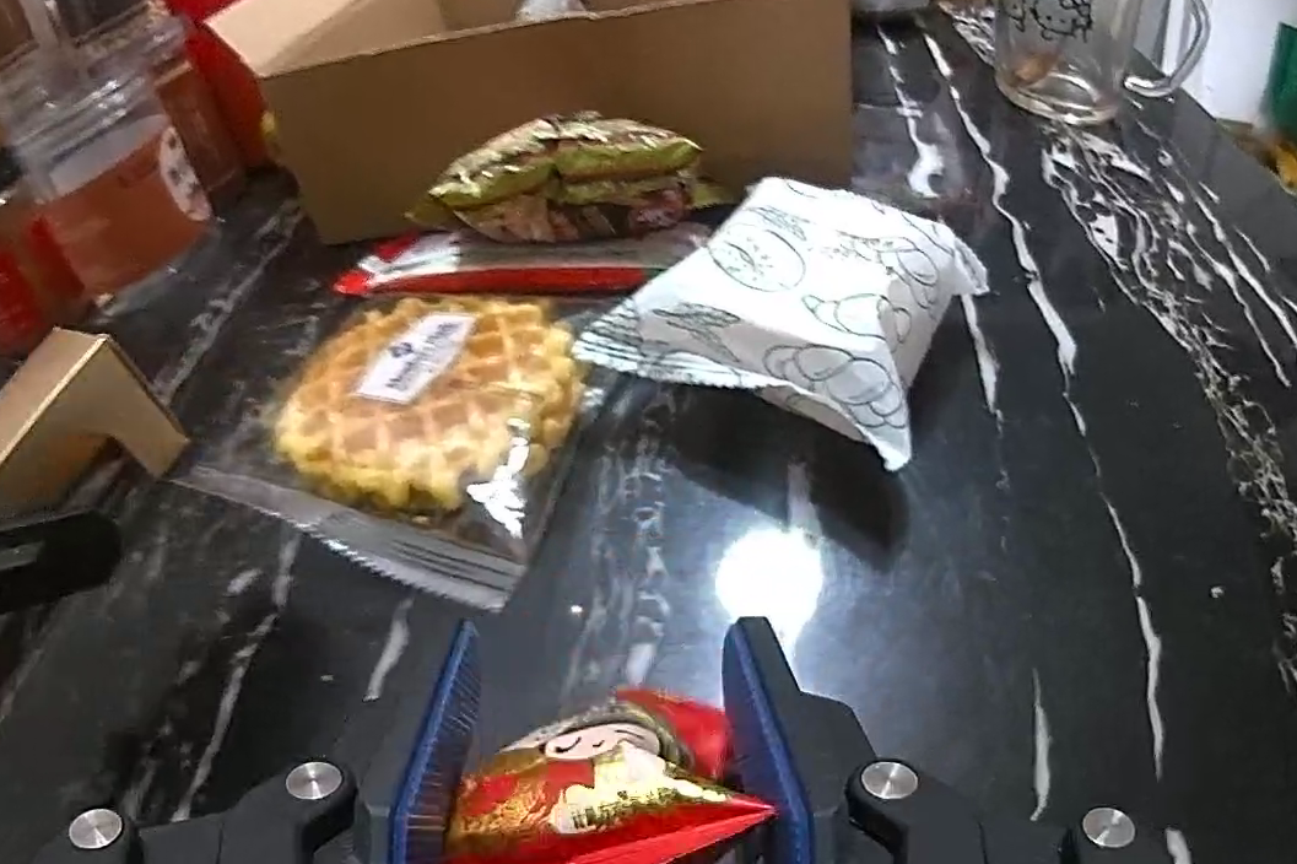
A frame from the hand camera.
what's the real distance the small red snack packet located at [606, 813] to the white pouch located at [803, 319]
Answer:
Close to 12.9cm.
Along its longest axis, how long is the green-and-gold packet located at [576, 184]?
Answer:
That's around 8.2cm.
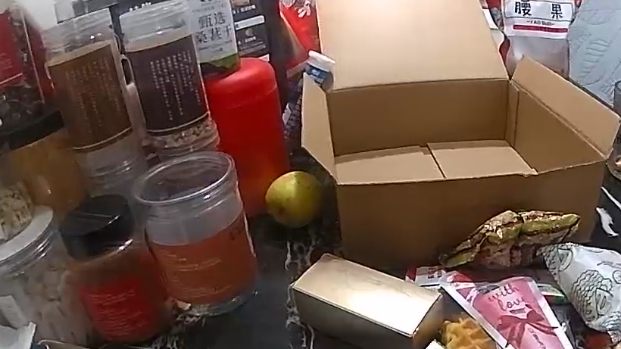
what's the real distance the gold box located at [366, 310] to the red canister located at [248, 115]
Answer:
Close to 22.7cm.
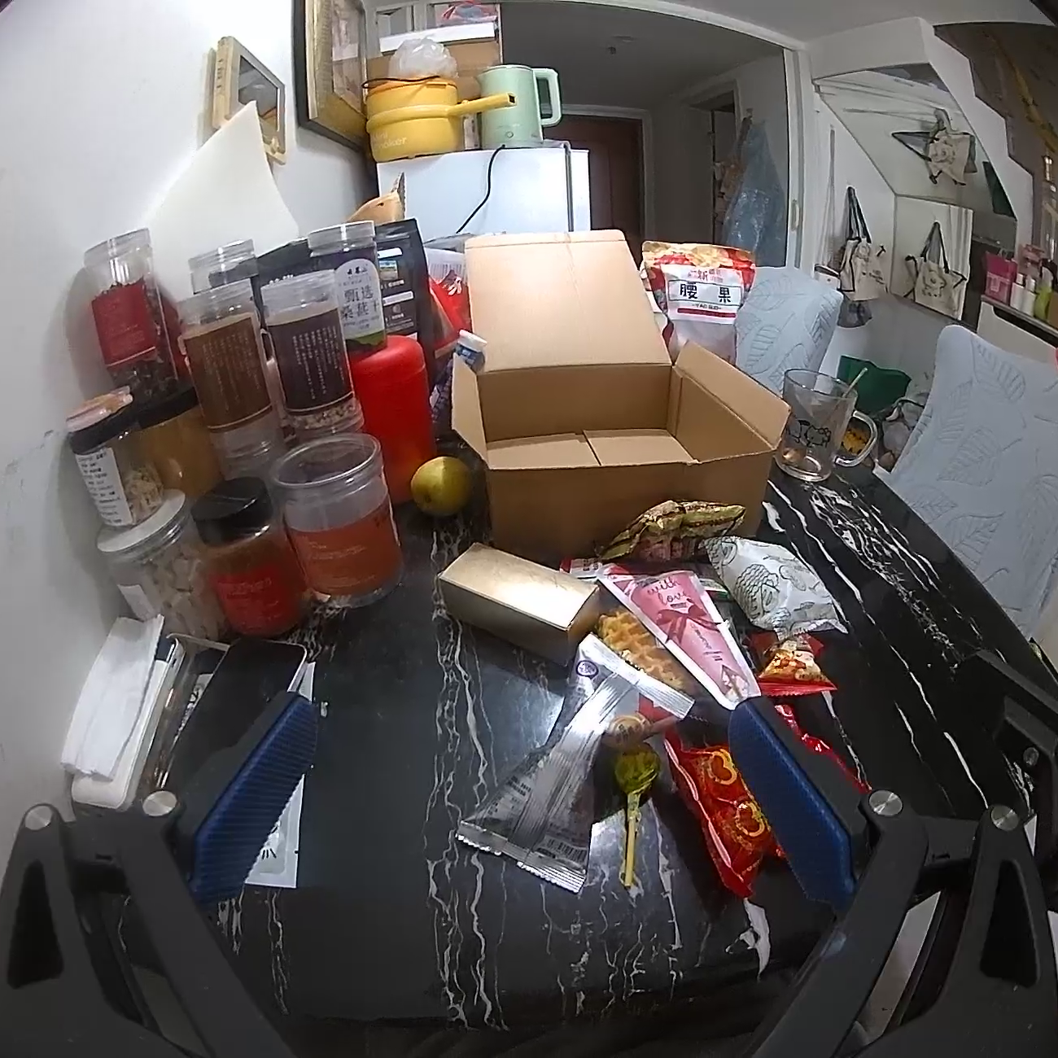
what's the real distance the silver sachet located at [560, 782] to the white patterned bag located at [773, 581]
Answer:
Close to 19.4cm.
